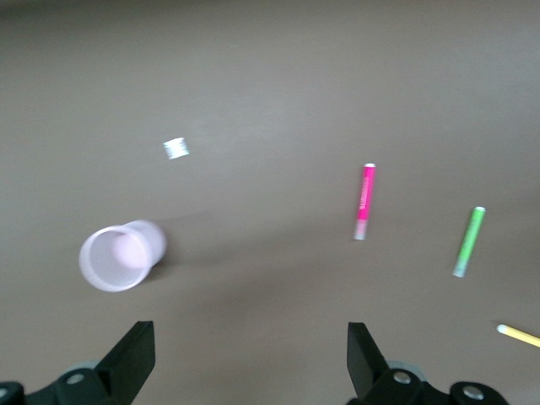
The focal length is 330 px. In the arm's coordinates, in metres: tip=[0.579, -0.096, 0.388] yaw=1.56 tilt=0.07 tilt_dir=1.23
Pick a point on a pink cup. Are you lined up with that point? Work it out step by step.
Pink cup: pixel (122, 256)
Going straight down, the gripper lands at: (250, 217)
Offset right in the picture ~ -0.208 m
Offset up in the picture ~ -0.054 m
Picture right, in the arm's axes = (cos(yaw), sin(yaw)) = (cos(1.56), sin(1.56)) = (0.011, 1.000)
Picture up, in the arm's axes = (-sin(yaw), cos(yaw)) = (-1.000, 0.011)
Move = offset right * picture right + offset up * picture up = -0.208 * (0.011, 1.000) + (-0.054) * (-1.000, 0.011) = (0.052, -0.209) m
Goal = tip + move = (0.579, -0.096) + (0.052, -0.209) = (0.631, -0.305) m
Length of the move = sqrt(0.052**2 + (-0.209)**2) = 0.215 m
Lined up (within 0.02 m)? 0.215 >= 0.02, so no
